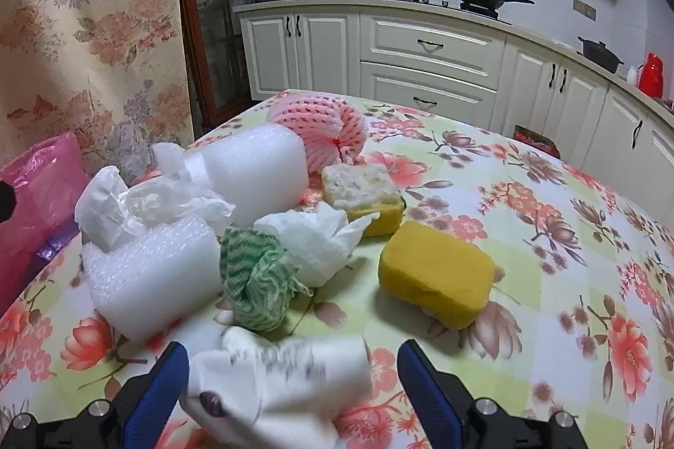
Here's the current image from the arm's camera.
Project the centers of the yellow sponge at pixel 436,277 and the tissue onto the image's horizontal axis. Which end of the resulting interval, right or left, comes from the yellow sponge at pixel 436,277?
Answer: right
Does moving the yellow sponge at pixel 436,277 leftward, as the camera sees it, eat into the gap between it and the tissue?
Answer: yes
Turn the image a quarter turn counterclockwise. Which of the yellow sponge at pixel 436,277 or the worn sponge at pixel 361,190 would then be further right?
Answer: the yellow sponge
